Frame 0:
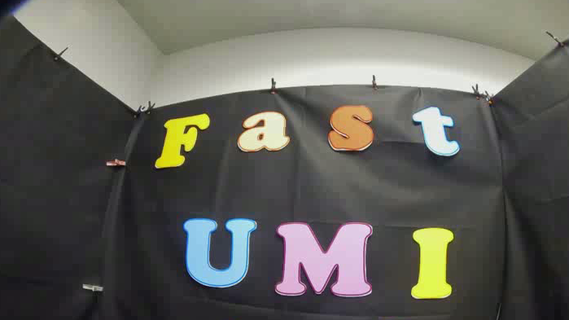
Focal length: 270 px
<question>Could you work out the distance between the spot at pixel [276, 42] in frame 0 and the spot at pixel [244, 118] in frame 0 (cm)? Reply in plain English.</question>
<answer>100 centimetres or so.</answer>
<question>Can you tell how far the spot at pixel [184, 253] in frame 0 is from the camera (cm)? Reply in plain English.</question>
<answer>It's 98 centimetres away.</answer>
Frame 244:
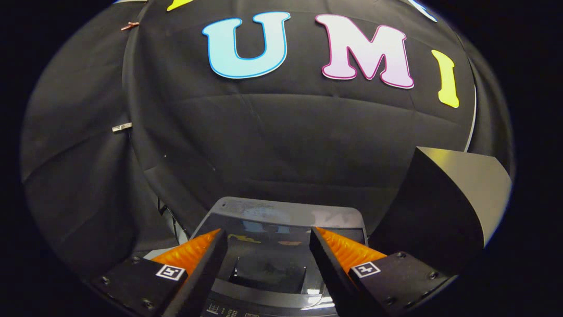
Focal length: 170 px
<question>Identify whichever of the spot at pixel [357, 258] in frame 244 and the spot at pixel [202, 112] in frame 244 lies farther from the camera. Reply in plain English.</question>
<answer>Farther: the spot at pixel [202, 112] in frame 244</answer>
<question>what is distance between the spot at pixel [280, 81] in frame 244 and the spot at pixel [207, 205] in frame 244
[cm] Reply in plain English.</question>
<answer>Just about 76 centimetres.</answer>
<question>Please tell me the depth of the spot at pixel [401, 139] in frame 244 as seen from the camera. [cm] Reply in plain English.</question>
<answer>51 centimetres, roughly.</answer>
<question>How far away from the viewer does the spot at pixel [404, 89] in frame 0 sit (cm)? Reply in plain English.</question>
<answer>I'd estimate 119 centimetres.</answer>
